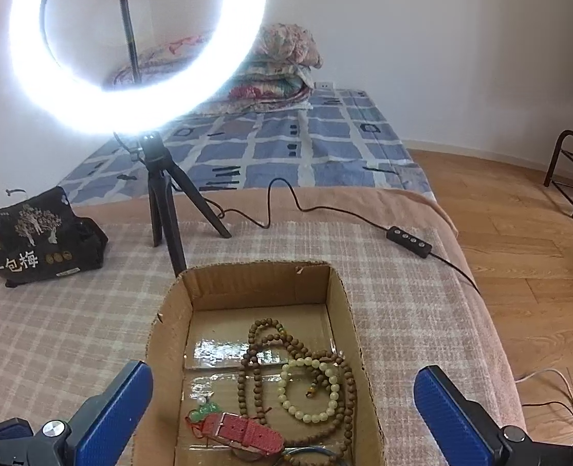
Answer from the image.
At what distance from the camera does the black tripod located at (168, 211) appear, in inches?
Looks like 14.0in.

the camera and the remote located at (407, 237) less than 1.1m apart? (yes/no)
Yes

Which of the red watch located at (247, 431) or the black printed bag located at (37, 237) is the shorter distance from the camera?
The red watch is closer to the camera.

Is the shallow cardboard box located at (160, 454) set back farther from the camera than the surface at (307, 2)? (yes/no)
No

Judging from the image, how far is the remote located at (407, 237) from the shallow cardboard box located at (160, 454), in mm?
Around 407mm, point to point.

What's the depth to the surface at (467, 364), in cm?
Maybe 27.6cm.

